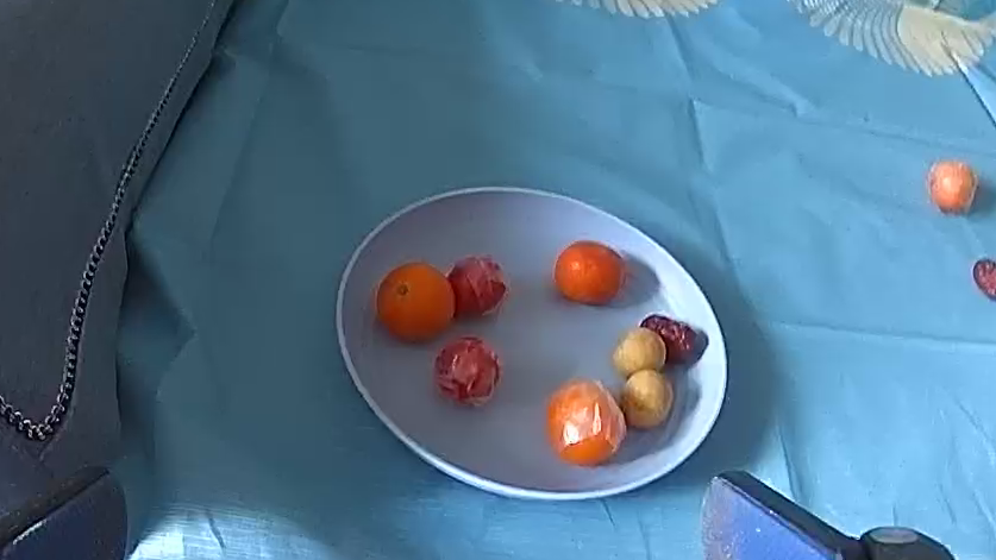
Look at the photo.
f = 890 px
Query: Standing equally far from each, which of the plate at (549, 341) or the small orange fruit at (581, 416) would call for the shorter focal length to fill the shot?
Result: the plate
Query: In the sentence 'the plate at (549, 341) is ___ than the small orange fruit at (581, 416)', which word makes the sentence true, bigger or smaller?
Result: bigger
